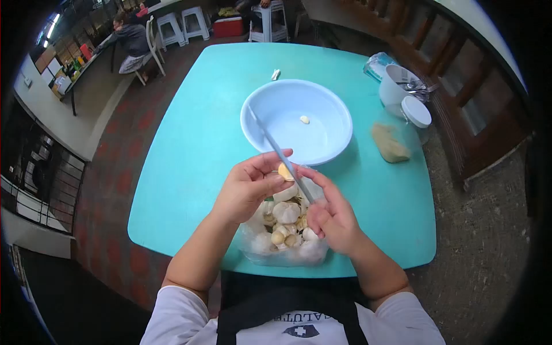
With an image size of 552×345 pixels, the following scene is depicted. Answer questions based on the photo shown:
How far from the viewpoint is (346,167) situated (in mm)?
405

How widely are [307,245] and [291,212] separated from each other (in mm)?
67

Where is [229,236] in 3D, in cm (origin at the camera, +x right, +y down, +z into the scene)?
(-6.8, 9.7, 27.3)

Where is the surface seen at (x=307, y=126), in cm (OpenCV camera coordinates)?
(10.2, -14.0, 46.8)

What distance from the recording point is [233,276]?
40.4cm

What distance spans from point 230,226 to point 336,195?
16.2 centimetres

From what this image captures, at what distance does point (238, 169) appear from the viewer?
25.4 centimetres

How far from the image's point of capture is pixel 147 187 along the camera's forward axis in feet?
1.263

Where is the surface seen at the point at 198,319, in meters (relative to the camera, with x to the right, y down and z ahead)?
(-0.112, 0.221, 0.191)

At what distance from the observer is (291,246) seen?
29.8 centimetres

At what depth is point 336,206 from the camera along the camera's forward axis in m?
0.226

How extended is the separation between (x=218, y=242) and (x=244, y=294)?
22.7 centimetres

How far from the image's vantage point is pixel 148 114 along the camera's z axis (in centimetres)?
139.3

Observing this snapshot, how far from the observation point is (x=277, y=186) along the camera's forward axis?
25.9cm

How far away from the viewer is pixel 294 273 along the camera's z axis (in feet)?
1.081
